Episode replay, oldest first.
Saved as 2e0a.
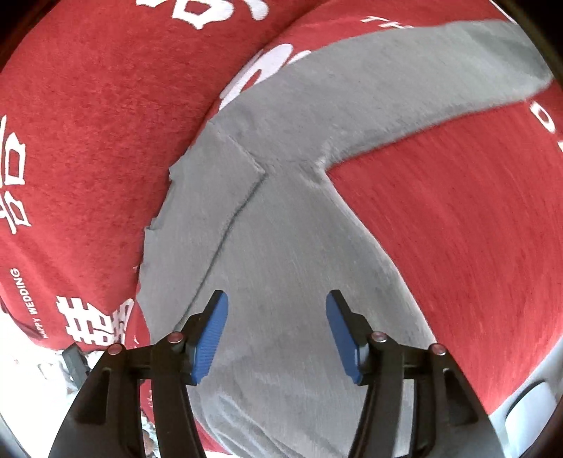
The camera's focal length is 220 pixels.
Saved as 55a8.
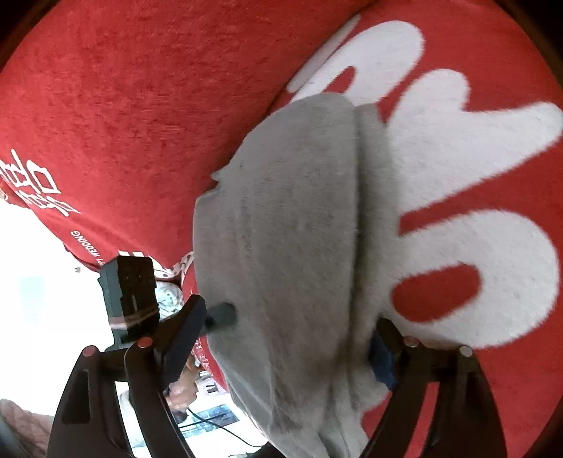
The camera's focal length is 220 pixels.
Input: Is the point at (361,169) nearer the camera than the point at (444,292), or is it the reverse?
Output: The point at (444,292).
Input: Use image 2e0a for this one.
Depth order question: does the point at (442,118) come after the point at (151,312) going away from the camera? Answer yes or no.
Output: No.
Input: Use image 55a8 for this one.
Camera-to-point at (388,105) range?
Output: About 3.3in.
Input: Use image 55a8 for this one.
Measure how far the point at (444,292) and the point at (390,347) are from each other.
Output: About 1.2in.
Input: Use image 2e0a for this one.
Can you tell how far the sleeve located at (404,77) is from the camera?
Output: About 4.5in.
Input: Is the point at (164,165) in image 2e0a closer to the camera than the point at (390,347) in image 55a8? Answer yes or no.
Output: No.
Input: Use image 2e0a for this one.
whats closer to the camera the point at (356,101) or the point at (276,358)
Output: The point at (356,101).
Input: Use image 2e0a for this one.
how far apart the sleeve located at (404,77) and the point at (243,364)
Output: About 12.5in.
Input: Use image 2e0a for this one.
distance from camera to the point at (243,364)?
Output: About 8.4in.
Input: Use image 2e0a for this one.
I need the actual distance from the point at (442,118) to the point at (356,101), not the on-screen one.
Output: About 2.8in.
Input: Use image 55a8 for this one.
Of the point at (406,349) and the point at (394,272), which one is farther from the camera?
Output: The point at (394,272).
